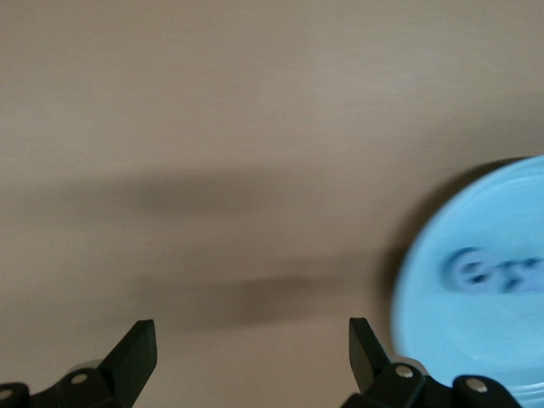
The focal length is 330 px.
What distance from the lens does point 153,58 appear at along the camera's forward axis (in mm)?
204

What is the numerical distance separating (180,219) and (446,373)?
0.22 meters

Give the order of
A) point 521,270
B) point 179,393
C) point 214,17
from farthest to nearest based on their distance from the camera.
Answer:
point 179,393 → point 521,270 → point 214,17

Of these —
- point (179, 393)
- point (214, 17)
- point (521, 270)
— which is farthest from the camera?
point (179, 393)

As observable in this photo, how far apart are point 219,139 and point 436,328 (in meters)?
0.20

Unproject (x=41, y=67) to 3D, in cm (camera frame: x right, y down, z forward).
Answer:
(-14.7, -8.7, 20.5)

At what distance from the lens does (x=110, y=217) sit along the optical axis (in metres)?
0.22

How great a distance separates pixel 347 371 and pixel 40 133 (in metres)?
0.27

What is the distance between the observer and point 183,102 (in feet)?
0.69

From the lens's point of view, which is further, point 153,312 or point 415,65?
point 153,312

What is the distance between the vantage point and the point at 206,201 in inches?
8.74

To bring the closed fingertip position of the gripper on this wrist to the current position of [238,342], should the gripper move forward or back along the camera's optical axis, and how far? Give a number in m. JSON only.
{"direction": "forward", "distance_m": 0.079}

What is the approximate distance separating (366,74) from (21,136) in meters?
0.23

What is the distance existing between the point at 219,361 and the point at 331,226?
0.13 metres

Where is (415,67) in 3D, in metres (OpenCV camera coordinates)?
(0.089, -0.087, 0.205)

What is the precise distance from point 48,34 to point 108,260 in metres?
0.15

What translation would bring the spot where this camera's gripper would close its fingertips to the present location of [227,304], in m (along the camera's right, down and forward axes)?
(-0.023, 0.012, 0.073)

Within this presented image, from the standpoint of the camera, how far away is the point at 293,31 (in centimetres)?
20.2

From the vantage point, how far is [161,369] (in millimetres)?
247

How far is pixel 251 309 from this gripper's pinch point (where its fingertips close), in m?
0.08

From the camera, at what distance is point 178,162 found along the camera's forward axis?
8.55 inches

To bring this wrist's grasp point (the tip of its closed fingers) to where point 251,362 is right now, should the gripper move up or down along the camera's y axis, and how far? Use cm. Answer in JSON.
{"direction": "down", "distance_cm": 5.8}

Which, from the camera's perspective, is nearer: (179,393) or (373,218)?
(373,218)

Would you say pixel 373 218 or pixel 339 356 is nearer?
pixel 373 218

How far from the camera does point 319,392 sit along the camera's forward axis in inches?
9.87

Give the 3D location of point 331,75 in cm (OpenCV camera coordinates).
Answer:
(3.7, -8.2, 20.6)

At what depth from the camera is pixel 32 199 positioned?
0.22 meters
